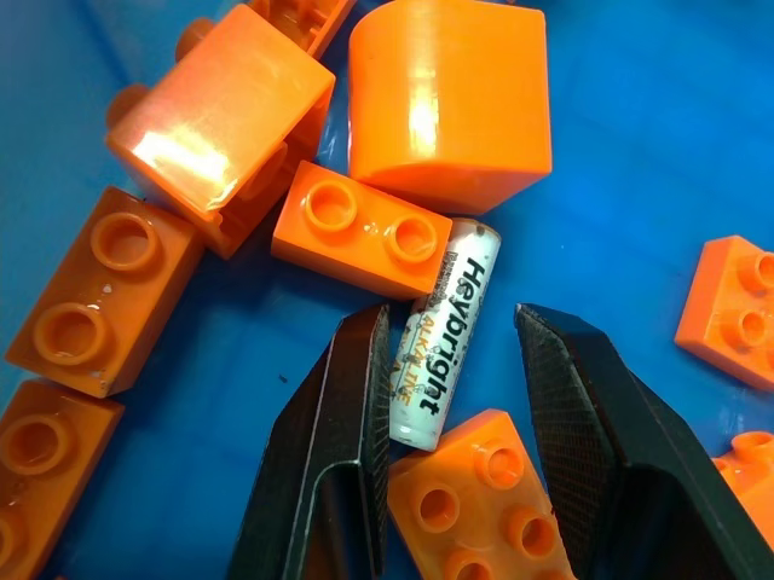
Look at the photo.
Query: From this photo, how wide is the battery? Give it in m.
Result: 0.014 metres.
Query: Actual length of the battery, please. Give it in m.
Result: 0.050 metres.
